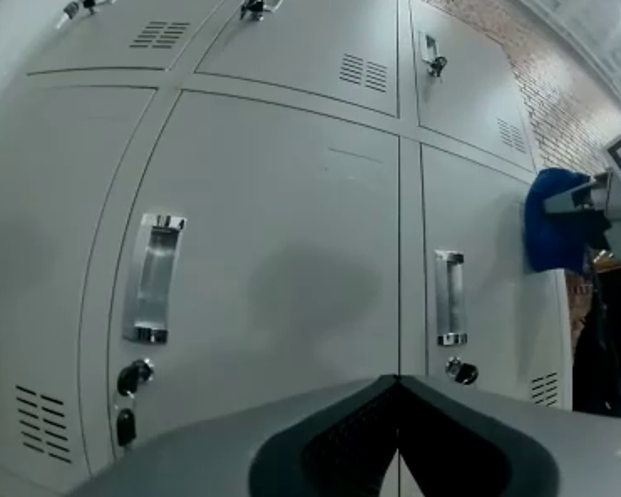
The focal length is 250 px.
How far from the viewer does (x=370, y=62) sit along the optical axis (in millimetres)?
324

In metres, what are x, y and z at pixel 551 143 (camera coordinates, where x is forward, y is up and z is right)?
(1.255, 0.863, 1.742)

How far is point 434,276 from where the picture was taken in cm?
24.6

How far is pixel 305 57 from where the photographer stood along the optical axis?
30.7cm

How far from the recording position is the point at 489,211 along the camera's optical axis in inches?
11.11

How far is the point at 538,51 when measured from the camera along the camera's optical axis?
169.4 cm

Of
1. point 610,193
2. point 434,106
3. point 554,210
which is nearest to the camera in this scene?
point 610,193

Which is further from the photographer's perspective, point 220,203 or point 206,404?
point 220,203

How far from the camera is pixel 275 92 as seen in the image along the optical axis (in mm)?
283

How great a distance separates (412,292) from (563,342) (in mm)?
288

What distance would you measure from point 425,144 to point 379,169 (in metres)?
0.09

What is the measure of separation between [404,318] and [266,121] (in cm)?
25.4

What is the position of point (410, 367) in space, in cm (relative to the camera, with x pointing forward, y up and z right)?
(21.8, -11.8, 9.2)

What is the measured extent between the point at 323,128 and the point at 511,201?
0.29m

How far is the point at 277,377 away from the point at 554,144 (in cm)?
231.7

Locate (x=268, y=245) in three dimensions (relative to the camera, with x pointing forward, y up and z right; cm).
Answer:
(23.7, 0.3, -3.8)

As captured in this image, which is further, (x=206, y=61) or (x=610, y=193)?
(x=206, y=61)

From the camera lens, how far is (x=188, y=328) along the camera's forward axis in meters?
0.21

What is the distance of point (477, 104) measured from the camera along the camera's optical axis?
0.34 meters

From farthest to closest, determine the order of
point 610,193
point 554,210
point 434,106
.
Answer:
1. point 434,106
2. point 554,210
3. point 610,193

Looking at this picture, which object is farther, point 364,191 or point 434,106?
point 434,106

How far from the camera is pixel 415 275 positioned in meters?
0.24

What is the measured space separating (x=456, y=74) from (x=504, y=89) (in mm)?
148
